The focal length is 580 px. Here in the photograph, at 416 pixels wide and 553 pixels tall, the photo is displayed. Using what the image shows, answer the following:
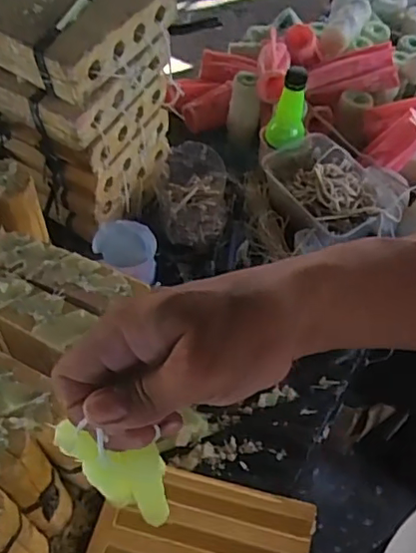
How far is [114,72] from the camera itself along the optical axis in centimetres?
67.8

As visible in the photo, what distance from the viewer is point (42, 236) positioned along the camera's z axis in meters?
0.662

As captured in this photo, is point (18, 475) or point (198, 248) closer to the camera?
point (18, 475)

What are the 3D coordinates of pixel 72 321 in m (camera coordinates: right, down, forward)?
(-0.117, 0.039, 0.501)

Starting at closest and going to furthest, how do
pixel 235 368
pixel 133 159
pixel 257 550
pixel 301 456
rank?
pixel 235 368
pixel 257 550
pixel 301 456
pixel 133 159

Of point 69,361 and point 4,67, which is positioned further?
point 4,67

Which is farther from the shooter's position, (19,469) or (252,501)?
(252,501)

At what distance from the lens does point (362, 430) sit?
1344 mm

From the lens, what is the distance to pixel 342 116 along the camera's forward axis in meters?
0.916

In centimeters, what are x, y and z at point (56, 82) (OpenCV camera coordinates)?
(-16.2, -20.7, 63.8)

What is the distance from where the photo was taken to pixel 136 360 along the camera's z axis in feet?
0.917

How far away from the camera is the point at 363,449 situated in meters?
1.425

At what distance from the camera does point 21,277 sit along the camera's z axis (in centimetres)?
53.5

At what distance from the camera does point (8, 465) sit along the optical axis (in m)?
0.428

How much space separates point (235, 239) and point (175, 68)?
6.662ft

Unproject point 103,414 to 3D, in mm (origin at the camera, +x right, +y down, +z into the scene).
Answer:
(-49, 64, 266)

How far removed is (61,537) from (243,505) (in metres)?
0.192

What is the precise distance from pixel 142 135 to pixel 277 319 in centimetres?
55.8

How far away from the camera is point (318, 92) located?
94.8 cm

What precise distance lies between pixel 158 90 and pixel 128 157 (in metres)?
0.095

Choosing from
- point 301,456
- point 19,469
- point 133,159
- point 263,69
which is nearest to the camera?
point 19,469

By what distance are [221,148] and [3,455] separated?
71.4 centimetres

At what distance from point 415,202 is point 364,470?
2.878 feet
